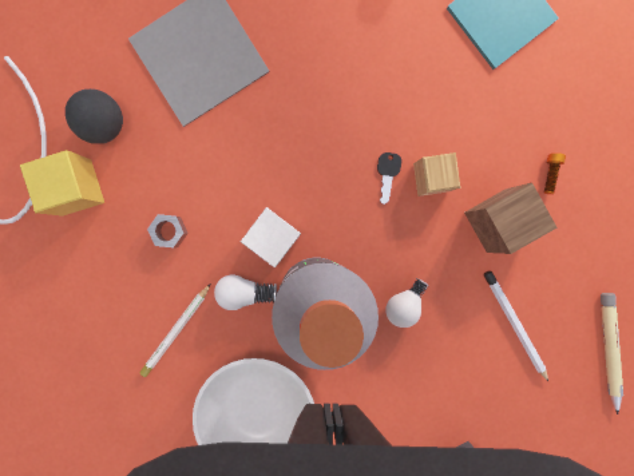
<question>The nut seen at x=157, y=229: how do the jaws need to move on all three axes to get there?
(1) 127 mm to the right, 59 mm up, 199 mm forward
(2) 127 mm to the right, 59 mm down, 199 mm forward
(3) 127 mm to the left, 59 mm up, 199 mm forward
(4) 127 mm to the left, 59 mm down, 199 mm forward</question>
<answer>(3)</answer>
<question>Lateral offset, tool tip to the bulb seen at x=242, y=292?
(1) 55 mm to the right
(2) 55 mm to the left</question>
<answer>(2)</answer>
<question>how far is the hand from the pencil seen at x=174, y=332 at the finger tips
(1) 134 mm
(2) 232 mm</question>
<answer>(2)</answer>
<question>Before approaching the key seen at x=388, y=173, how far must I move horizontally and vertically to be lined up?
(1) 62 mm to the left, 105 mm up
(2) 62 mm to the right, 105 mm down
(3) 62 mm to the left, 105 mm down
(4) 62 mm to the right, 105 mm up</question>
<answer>(4)</answer>
